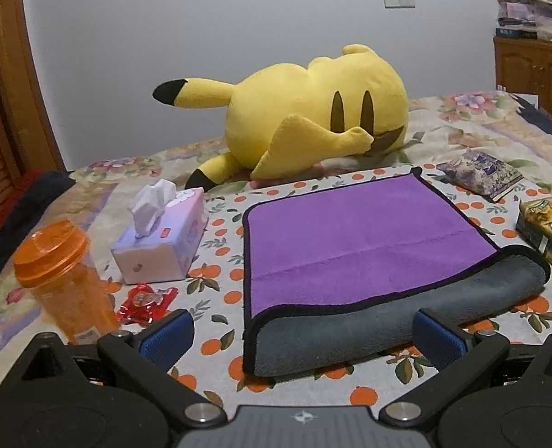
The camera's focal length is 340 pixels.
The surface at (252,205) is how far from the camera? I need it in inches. 21.1 inches
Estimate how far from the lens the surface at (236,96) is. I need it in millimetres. 636 millimetres
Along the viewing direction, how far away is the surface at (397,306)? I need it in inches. 11.1 inches
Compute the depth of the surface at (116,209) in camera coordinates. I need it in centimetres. 67.1 centimetres
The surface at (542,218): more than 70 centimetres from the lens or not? no
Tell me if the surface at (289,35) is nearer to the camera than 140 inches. yes
